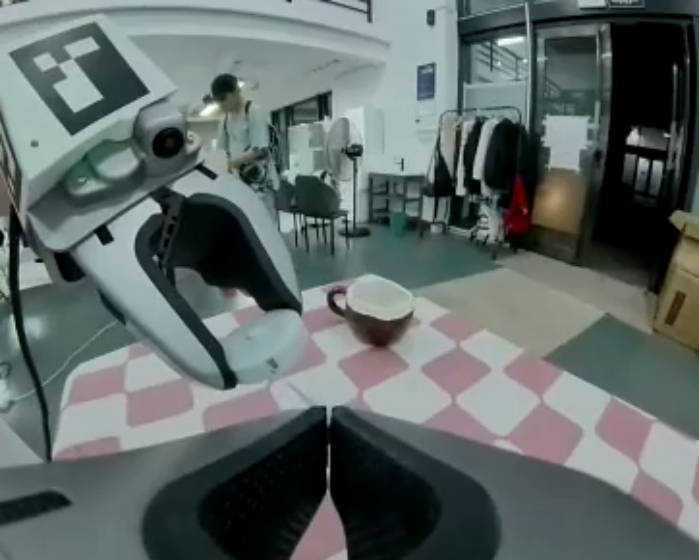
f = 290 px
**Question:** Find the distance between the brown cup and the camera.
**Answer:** 0.39 m.

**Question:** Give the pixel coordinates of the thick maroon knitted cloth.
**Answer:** Not in view.

